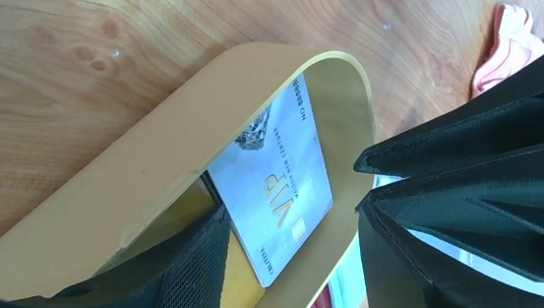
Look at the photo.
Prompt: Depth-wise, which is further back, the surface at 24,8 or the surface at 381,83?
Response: The surface at 381,83

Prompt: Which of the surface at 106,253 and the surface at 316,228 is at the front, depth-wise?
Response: The surface at 106,253

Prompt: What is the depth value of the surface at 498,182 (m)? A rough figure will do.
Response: 0.13m

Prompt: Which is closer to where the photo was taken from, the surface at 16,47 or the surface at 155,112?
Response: The surface at 16,47

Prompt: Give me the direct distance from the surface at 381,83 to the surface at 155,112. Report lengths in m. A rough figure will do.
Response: 0.18m

